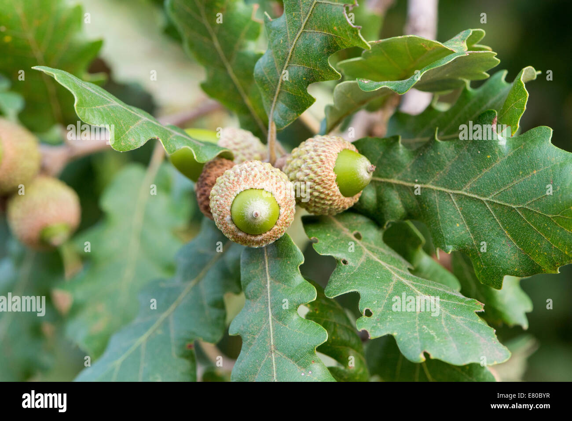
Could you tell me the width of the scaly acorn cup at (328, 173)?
The scaly acorn cup at (328, 173) has a width of 0.7 inches.

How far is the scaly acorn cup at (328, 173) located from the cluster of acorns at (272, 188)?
Taking depth into account, the scaly acorn cup at (328, 173) and the cluster of acorns at (272, 188) are 0.5 inches apart.

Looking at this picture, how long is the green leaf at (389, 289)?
The physical length of the green leaf at (389, 289) comes to roughly 1.9 inches.

